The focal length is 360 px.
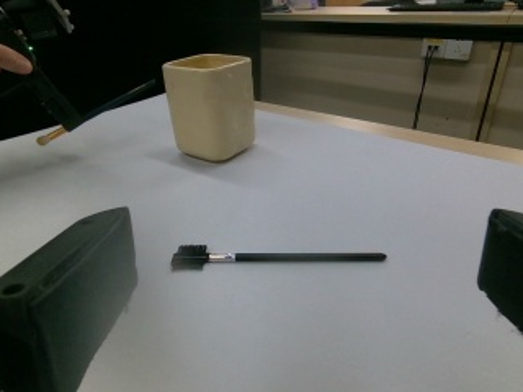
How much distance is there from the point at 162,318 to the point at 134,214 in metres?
0.138

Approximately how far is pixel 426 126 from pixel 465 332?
1.423m

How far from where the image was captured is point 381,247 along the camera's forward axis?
27.7cm

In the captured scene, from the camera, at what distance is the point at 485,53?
1.226 meters

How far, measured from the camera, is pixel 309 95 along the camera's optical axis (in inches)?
66.46

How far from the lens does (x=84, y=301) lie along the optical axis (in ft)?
0.220

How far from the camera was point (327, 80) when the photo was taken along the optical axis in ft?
5.263

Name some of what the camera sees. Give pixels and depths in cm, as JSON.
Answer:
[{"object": "cup", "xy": [209, 107], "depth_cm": 38.7}]

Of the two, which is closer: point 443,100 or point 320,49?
point 443,100

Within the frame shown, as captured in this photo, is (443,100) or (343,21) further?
(443,100)

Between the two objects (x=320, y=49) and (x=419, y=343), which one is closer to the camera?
(x=419, y=343)

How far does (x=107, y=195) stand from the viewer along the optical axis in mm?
376

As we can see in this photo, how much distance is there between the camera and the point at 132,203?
35.9 centimetres

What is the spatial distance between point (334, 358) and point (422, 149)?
31.8 cm

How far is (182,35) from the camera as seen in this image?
1083 millimetres

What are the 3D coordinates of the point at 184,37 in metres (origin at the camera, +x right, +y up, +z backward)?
(-0.236, 0.487, -1.088)

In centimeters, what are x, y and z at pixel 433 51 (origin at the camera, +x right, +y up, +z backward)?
(64.7, 54.3, -130.1)

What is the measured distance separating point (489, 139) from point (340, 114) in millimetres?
619
